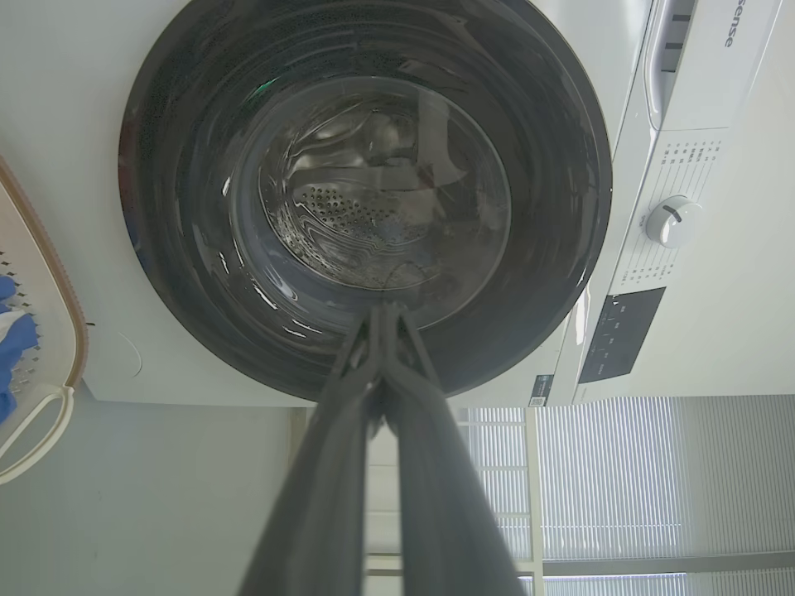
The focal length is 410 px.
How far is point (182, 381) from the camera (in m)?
0.605
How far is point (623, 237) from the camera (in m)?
0.475
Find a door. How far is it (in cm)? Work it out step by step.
Position in the image: (552, 165)
Opposite edges: (122, 200), (609, 200)
Size in the image = 609 − 122 = 487 px
Real size ≈ 49.6 cm
Depth = focal length × real size ÷ size in the image = 410 × 49.6 ÷ 487 = 41.8 cm
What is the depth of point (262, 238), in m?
0.507
